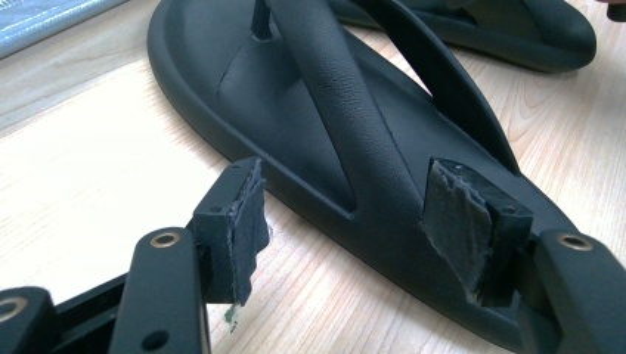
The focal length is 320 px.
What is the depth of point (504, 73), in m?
0.256
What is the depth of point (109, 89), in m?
0.169
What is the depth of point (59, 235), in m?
0.135
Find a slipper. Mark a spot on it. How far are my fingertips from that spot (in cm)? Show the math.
Where the fingertips would meet: pixel (341, 182), depth ~ 11.2 cm
Slipper: pixel (293, 98), depth ~ 17.3 cm
Ahead = object depth - fingertip depth = 17.3 - 11.2 = 6.1 cm
Right of the fingertips ~ -2.1 cm
Down from the fingertips ~ -4.4 cm
Distance = sqrt(ahead**2 + right**2 + down**2) = sqrt(6.1**2 + (-2.1)**2 + (-4.4)**2) = 7.8 cm
